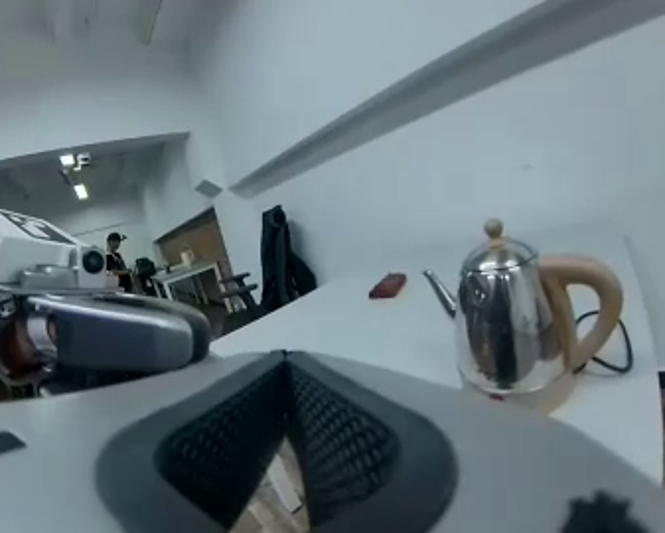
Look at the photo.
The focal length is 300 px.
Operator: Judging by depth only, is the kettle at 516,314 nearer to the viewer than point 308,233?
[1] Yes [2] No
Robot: [1] Yes
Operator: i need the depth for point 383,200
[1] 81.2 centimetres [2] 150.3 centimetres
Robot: [2] 150.3 centimetres
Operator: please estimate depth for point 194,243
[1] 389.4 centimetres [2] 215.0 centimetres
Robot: [1] 389.4 centimetres
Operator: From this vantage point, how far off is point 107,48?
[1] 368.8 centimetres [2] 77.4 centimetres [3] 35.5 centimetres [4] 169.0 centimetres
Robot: [4] 169.0 centimetres
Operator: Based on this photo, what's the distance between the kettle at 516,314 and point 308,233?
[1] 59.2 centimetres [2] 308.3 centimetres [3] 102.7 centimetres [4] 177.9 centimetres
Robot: [4] 177.9 centimetres
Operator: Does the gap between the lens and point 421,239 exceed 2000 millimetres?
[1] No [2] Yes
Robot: [1] No
